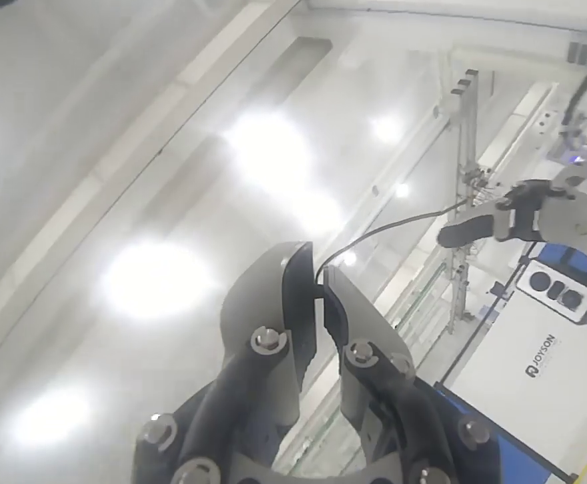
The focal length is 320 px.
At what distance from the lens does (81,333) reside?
554.1 centimetres

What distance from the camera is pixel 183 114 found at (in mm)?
5806

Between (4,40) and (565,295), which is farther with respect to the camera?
(4,40)

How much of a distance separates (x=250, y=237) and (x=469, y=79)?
442.2 centimetres

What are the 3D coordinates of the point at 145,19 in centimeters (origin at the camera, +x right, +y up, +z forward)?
(-255.6, 382.4, 584.7)

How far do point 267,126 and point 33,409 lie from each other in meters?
6.456

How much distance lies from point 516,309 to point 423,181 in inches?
151.65

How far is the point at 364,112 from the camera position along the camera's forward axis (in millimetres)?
6106

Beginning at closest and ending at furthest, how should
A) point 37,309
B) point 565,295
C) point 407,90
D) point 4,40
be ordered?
point 565,295
point 4,40
point 37,309
point 407,90

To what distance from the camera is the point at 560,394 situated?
2203mm

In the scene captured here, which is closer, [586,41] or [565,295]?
[565,295]

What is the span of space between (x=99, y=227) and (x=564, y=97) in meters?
8.525

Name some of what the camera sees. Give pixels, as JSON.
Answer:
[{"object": "zip tie", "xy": [388, 228]}]

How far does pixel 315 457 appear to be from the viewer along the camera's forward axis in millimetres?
5899

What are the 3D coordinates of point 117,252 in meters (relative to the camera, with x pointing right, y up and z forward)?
(-3.194, -0.193, 5.995)

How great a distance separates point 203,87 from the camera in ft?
19.073

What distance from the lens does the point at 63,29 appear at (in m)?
5.068

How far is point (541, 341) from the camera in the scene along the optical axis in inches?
95.82
